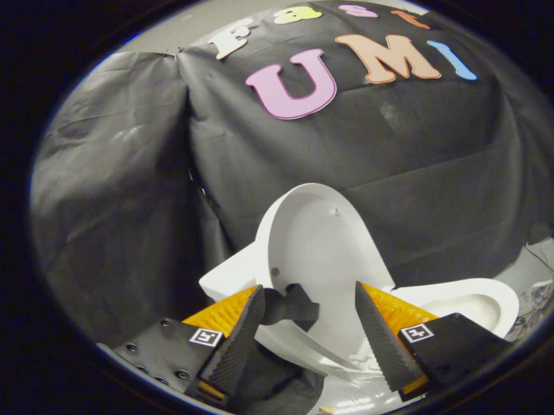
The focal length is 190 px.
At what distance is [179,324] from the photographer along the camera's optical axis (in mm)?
73

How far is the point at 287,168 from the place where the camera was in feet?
2.01

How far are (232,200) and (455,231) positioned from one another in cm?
86.3

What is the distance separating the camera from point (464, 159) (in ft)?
1.31

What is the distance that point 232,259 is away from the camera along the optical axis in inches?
13.12

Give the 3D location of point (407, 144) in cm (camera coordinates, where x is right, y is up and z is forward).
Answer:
(40.3, 24.2, 46.6)

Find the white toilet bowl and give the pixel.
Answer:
(477,302)

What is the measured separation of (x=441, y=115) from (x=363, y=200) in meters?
0.47

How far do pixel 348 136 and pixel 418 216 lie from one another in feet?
1.29

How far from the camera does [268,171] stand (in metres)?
0.64

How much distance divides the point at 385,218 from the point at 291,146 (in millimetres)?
420

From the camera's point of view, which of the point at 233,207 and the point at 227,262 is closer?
the point at 227,262

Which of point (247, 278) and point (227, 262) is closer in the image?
point (247, 278)

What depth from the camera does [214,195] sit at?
0.66m

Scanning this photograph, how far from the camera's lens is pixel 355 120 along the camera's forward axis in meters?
0.50

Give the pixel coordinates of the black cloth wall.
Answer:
(127, 191)

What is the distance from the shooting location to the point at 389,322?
71 mm

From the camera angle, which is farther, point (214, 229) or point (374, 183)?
point (214, 229)

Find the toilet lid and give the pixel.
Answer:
(315, 241)

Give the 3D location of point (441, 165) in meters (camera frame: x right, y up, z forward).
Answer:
(0.540, 0.175, 0.442)
